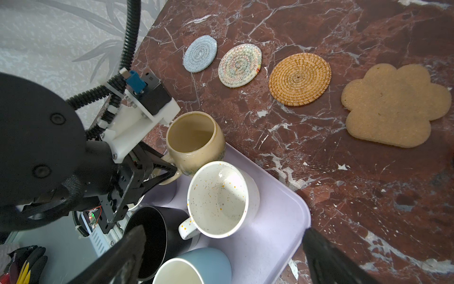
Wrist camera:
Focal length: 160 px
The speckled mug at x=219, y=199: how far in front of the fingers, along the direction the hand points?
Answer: about 16.0cm
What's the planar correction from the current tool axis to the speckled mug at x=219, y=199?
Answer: left: 0.1cm and down: 13.3cm
